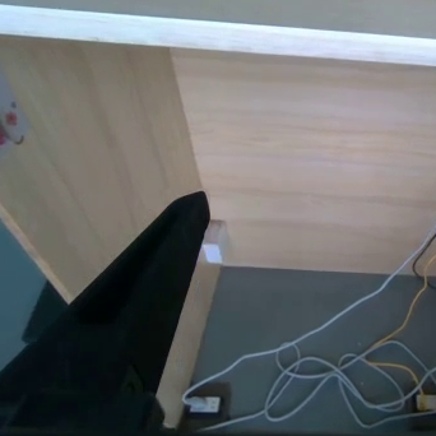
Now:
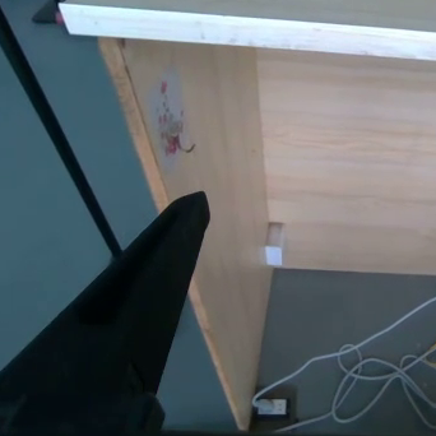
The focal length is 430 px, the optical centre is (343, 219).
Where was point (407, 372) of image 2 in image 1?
[344, 371]
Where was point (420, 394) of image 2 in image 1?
[355, 393]
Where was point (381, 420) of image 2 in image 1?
[313, 418]
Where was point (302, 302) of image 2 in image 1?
[246, 300]
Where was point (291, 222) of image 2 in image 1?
[230, 220]
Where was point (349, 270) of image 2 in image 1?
[296, 269]
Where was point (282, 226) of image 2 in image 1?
[222, 223]
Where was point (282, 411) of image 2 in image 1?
[215, 408]
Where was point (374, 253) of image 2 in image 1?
[318, 251]
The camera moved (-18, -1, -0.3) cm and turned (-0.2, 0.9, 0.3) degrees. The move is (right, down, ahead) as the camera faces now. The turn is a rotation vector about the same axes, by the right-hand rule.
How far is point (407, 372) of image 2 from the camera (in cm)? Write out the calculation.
Match in image 1: (344, 371)
Lens distortion: small
Without the rotation = (344, 371) rotated by (0.2, -0.9, -0.3) degrees = (338, 369)
Disparity in x = 338 - 407 = -69 px
Pixels from centre = 338 - 343 = -5 px
Depth = (focal length * move right - pixels from centre * move ahead) / disparity = (430 * (-18) - (-5) * (-0.3)) / (-69) = (-7740 - 1.5) / (-69) = -7741.5 / (-69) = 112.2 cm
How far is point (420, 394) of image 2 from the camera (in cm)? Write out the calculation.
Match in image 1: (355, 393)
Lens distortion: small
Without the rotation = (355, 393) rotated by (0.2, -0.9, -0.3) degrees = (349, 391)
Disparity in x = 349 - 420 = -71 px
Pixels from centre = 349 - 343 = 6 px
Depth = (focal length * move right - pixels from centre * move ahead) / disparity = (430 * (-18) - 6 * (-0.3)) / (-71) = (-7740 - (-1.8)) / (-71) = -7738.2 / (-71) = 109.0 cm
